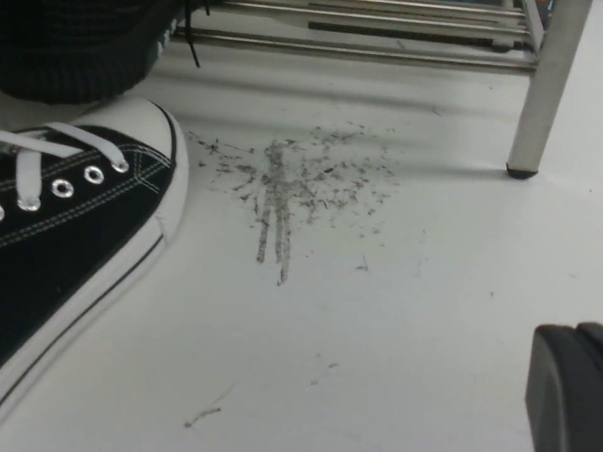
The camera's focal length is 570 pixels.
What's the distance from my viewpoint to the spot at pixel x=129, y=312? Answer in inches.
12.0
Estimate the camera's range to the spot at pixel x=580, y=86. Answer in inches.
19.8
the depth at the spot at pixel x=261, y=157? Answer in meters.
0.415
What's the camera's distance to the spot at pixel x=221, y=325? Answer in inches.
11.7
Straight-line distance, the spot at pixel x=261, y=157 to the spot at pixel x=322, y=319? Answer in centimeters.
15.8
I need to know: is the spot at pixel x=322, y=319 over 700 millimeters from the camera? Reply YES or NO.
NO
